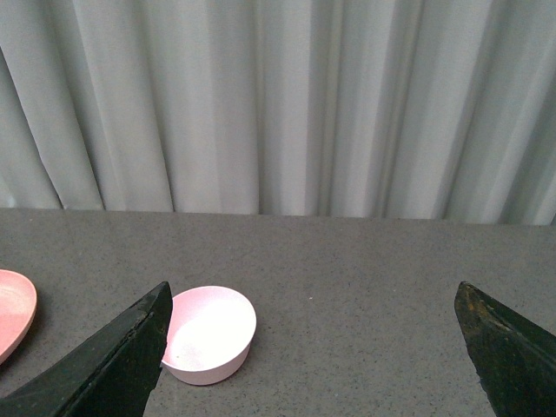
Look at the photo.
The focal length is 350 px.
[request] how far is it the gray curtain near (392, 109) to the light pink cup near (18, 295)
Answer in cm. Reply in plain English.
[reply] Just about 66.6 centimetres.
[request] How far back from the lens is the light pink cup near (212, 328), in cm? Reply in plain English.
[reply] Around 45.6 centimetres.
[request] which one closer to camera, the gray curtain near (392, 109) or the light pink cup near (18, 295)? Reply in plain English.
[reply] That would be the light pink cup.
